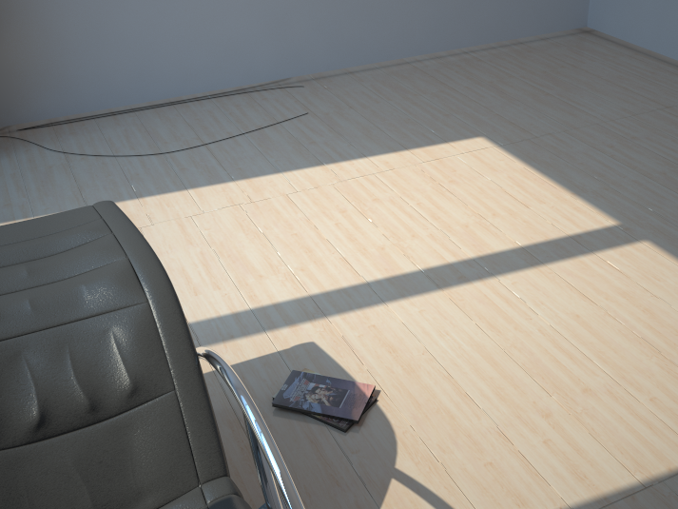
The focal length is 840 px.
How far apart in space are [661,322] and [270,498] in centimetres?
195

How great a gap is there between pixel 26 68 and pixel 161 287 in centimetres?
331

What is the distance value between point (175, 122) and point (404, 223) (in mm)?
1937

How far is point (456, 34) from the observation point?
6.19 m

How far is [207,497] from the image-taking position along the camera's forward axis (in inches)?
82.4

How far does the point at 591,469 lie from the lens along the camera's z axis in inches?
102

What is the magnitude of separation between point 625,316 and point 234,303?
5.15ft

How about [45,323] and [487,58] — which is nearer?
[45,323]

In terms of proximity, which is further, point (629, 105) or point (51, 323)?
point (629, 105)

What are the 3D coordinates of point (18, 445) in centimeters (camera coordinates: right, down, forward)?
(-77, 46, 210)

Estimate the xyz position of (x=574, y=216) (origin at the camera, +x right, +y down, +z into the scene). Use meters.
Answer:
(1.14, -0.18, 4.01)

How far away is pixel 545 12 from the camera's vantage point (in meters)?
6.42

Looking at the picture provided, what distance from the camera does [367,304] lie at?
3.43m

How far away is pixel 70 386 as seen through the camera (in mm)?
2163

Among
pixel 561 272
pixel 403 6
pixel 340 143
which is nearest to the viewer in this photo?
pixel 561 272

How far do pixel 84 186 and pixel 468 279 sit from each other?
2159 mm

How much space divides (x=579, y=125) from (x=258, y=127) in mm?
1944

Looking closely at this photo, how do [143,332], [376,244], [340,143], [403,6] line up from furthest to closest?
[403,6] → [340,143] → [376,244] → [143,332]

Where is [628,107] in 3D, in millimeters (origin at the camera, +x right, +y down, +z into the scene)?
(1818, -920, 5197)

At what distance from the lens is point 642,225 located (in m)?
3.90

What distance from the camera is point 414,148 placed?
4.77 metres

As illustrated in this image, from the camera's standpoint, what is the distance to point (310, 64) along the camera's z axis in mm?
5815

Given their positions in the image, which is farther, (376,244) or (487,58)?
(487,58)
